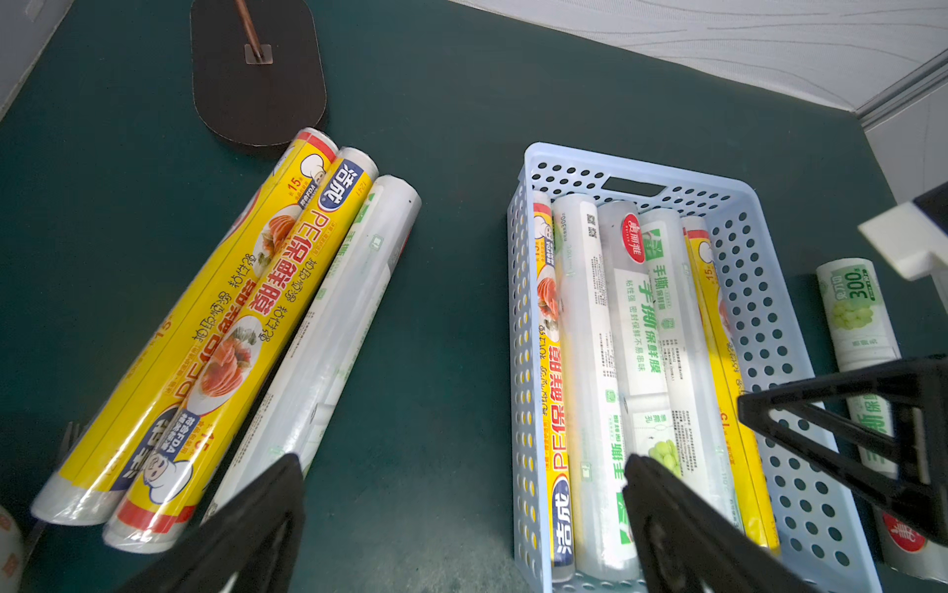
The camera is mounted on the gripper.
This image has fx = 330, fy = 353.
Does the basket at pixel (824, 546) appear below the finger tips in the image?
Yes.
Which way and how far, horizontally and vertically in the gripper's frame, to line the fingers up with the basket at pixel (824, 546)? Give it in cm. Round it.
You'd move 28 centimeters right and 20 centimeters down.
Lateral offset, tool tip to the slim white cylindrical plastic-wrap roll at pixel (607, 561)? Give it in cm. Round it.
10 centimeters right, more or less.
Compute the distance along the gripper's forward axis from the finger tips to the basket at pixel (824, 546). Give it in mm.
83 millimeters ahead.
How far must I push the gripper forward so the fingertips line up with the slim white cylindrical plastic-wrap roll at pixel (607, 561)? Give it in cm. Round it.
Something like 7 centimeters.
